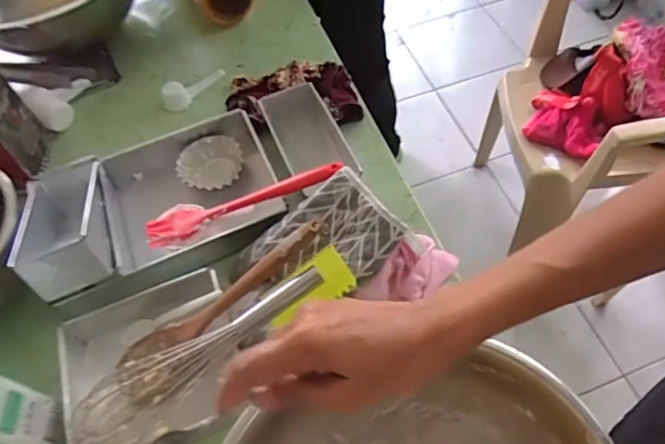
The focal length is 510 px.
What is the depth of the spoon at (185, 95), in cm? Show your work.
Opposite edges: (161, 88), (226, 73)
Physical size across the line of sight ≈ 11.1 cm
Size in the image = √((226 - 161)² + (88 - 73)²) = 67 px
Depth = focal length × physical size / size in the image = 510 × 11.1 / 67 = 84.5 cm
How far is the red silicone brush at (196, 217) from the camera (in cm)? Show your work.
Opposite edges: (149, 243), (342, 162)
Physical size across the line of sight ≈ 27.5 cm
Size in the image = √((342 - 149)² + (243 - 162)²) = 209 px
Depth = focal length × physical size / size in the image = 510 × 27.5 / 209 = 67.1 cm
